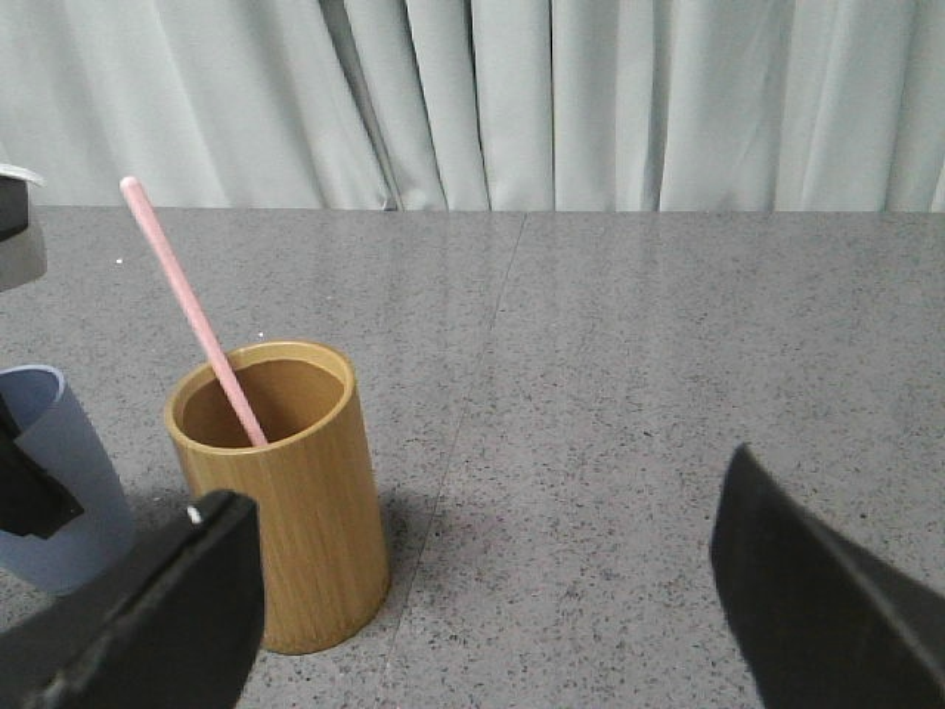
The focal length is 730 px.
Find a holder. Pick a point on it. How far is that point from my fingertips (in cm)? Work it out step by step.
Where the fingertips would meet: pixel (486, 537), depth ≈ 11.7 cm
Holder: pixel (282, 489), depth ≈ 30.0 cm
Ahead = object depth − fingertip depth = 30.0 − 11.7 = 18.3 cm
Right of the fingertips ≈ -7.9 cm
Down from the fingertips ≈ 3.0 cm
Straight-line distance = √(ahead² + right² + down²) = √(18.3² + (-7.9)² + 3.0²) = 20.2 cm
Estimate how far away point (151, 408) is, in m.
0.536
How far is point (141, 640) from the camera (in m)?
0.080
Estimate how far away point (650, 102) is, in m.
0.711
